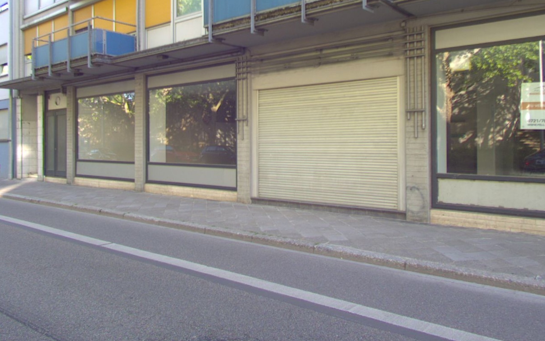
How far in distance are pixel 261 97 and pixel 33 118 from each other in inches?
483

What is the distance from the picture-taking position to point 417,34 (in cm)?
801

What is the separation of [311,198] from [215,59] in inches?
162

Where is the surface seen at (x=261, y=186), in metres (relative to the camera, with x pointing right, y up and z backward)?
(-0.26, -0.34, -10.39)

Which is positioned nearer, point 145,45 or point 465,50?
point 465,50

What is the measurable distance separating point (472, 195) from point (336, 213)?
2.50 meters

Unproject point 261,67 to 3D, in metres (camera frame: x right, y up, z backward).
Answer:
(-0.26, 2.30, -10.22)

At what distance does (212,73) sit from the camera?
11130 mm

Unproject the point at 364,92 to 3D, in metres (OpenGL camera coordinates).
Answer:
(1.75, 1.47, -8.78)

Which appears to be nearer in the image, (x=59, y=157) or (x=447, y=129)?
(x=447, y=129)

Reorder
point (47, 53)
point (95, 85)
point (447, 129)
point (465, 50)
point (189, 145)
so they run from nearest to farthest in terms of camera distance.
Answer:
1. point (465, 50)
2. point (447, 129)
3. point (47, 53)
4. point (95, 85)
5. point (189, 145)

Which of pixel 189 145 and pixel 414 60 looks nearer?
pixel 414 60

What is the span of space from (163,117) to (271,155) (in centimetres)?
471

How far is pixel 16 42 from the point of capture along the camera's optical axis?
17.4 meters

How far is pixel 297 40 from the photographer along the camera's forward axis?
31.1 ft

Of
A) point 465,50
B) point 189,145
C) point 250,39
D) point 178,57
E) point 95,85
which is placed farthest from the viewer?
point 189,145

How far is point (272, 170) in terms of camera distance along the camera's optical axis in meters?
10.2

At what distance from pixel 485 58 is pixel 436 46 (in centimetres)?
153

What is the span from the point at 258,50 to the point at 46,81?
9.02 m

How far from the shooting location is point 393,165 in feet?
28.2

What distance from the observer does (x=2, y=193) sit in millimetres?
13896

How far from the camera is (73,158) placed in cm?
1520

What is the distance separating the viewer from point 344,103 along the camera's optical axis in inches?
357
